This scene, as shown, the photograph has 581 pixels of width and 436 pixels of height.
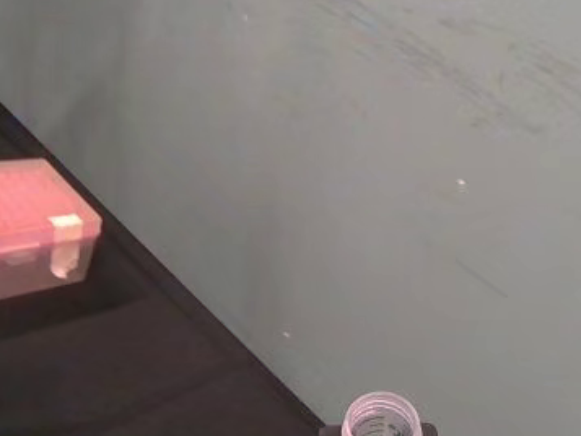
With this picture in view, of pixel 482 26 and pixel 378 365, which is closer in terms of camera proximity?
pixel 482 26

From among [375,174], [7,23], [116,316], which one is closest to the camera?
[116,316]

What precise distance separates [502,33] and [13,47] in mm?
1034

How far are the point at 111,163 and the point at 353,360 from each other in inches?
22.87

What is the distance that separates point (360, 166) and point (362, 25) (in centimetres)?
17.3

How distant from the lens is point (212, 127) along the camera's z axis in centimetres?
97.2

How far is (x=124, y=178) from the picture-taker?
1.15 meters

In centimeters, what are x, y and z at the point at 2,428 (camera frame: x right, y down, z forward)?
(-15.4, 11.3, 35.7)

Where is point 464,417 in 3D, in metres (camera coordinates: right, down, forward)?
(0.214, 0.245, 0.769)

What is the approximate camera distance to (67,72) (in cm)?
121.3

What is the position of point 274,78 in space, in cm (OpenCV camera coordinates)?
(-2.1, -18.9, 87.5)

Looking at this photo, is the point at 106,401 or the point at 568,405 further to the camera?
the point at 568,405

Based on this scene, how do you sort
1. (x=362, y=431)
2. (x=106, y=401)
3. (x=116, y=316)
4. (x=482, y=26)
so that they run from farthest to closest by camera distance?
(x=482, y=26) → (x=116, y=316) → (x=106, y=401) → (x=362, y=431)

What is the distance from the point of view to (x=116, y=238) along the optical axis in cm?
52.1

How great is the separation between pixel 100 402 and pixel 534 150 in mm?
489

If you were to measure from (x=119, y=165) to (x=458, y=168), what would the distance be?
654 mm

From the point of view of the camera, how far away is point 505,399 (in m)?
0.73

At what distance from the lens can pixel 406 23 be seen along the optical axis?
2.403ft

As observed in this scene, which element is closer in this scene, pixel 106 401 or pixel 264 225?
pixel 106 401

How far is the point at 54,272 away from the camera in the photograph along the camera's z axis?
445mm

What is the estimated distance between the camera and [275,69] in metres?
0.87

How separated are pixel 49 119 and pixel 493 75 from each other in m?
0.92

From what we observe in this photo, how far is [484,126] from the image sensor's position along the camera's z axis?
2.262 ft
